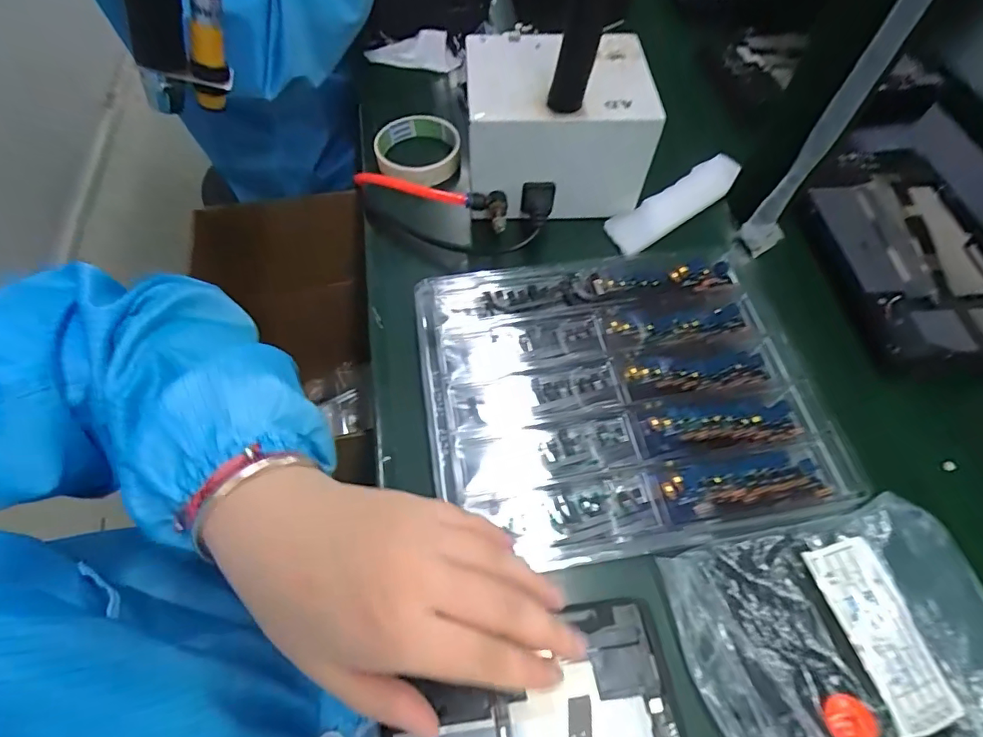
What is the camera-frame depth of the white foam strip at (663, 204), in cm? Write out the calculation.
Edges: (613, 242), (740, 164)
Physical span parallel to the image plane ≈ 14.2 cm
Span in pixels = √((740 − 613)² + (242 − 164)²) = 149 px
Focal length ≈ 490 px
Depth = focal length × physical span ÷ span in pixels = 490 × 14.2 ÷ 149 = 46.7 cm
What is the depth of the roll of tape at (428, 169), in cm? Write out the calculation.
Edges: (373, 150), (460, 150)
Physical span parallel to the image plane ≈ 8.8 cm
Span in pixels = 460 − 373 = 87 px
Depth = focal length × physical span ÷ span in pixels = 490 × 8.8 ÷ 87 = 49.6 cm
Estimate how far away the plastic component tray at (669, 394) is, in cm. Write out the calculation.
Edges: (432, 468), (861, 471)
Physical span parallel to the image plane ≈ 31.3 cm
Span in pixels = √((861 − 432)² + (471 − 468)²) = 429 px
Depth = focal length × physical span ÷ span in pixels = 490 × 31.3 ÷ 429 = 35.8 cm
